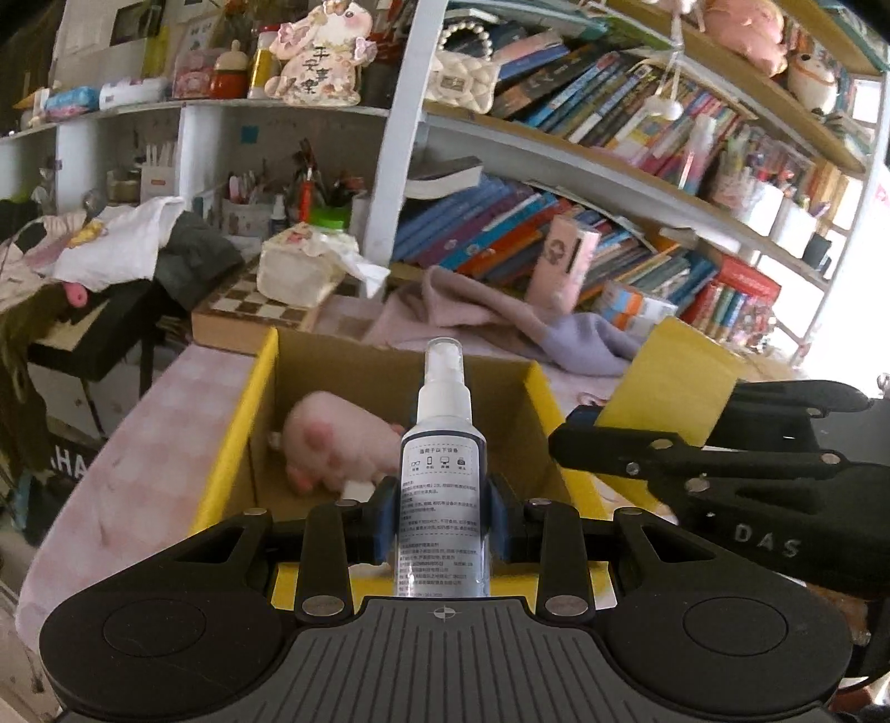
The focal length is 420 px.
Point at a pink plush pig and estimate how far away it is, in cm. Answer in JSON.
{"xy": [334, 446], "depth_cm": 30.6}
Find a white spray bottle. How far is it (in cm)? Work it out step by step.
Pixel: (444, 472)
Edges: (400, 466), (486, 469)
Apparent span = sqrt((486 - 400)**2 + (469 - 466)**2) = 86 px
Real span ~ 2.8 cm
Distance = focal length * real span / apparent span = 420 * 2.8 / 86 = 13.7 cm
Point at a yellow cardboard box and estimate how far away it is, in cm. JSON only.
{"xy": [230, 446], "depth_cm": 21.7}
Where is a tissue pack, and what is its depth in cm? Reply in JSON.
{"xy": [303, 268], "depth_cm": 46.3}
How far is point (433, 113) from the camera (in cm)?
52.6
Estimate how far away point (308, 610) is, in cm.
5.7
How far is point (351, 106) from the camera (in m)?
0.529
